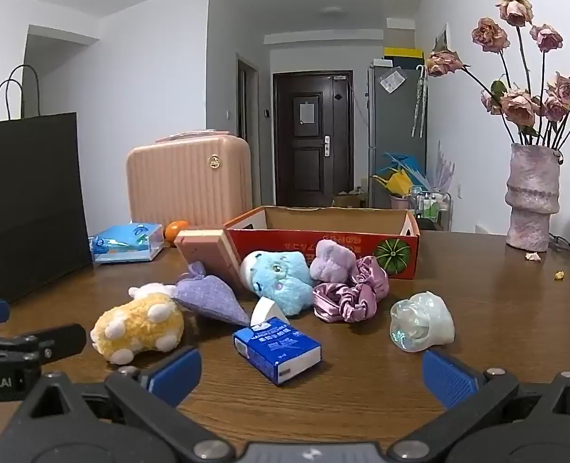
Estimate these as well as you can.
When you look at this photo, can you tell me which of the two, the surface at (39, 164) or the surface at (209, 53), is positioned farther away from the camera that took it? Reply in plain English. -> The surface at (209, 53) is the more distant one.
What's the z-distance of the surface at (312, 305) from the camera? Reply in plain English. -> About 0.4 m.
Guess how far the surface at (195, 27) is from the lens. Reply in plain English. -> Somewhere near 2.7 m.
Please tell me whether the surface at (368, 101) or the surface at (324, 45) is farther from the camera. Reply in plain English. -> the surface at (324, 45)
